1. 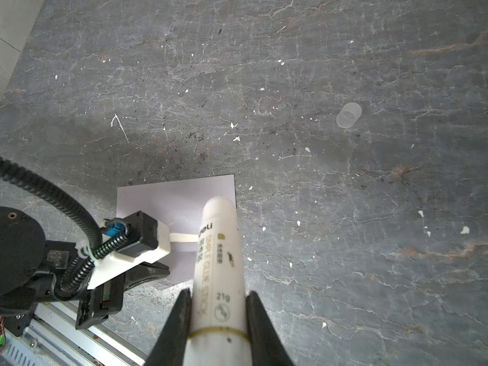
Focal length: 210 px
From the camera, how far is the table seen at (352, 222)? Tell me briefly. Depth: 0.30 m.
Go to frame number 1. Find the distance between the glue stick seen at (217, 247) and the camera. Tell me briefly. Maybe 0.10 m.
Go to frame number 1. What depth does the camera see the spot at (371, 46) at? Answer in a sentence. The camera is 0.34 m from the spot at (371, 46).
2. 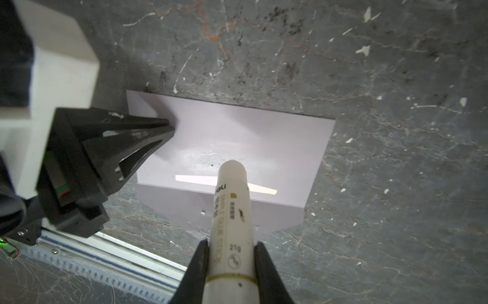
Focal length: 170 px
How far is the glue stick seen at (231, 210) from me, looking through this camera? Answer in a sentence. I'd say 0.10 m.
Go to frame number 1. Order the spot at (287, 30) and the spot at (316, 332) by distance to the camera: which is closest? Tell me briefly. the spot at (316, 332)
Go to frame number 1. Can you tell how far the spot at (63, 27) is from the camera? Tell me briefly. Somewhere near 0.45 m.
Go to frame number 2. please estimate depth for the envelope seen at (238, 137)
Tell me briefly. Roughly 0.19 m from the viewpoint.
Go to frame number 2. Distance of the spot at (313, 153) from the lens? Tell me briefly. 0.19 m or so.
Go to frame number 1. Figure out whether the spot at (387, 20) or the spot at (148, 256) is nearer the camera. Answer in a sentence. The spot at (148, 256) is closest.
